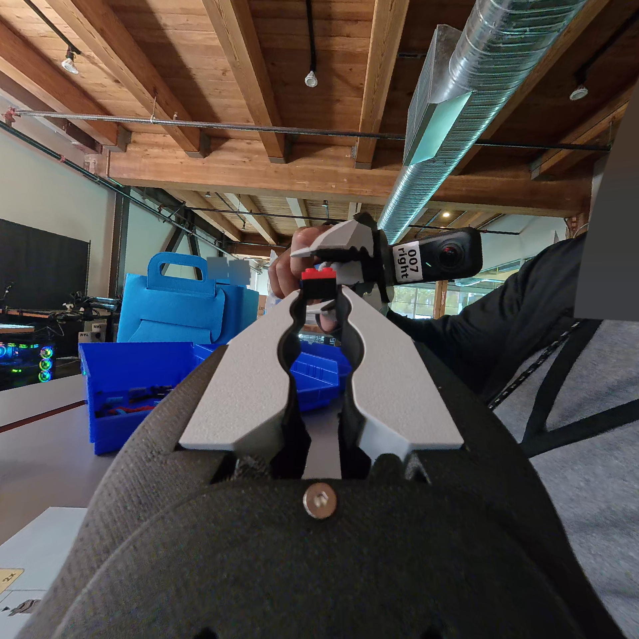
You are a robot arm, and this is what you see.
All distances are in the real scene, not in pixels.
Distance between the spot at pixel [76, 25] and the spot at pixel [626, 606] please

~391 centimetres

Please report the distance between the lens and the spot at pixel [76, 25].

Somewhere near 218 centimetres.

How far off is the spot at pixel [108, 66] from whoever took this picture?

Somewhere near 255 centimetres.

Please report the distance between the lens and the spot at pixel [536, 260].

Approximately 37 centimetres.

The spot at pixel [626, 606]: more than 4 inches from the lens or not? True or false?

True.

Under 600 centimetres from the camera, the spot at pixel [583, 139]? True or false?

True.

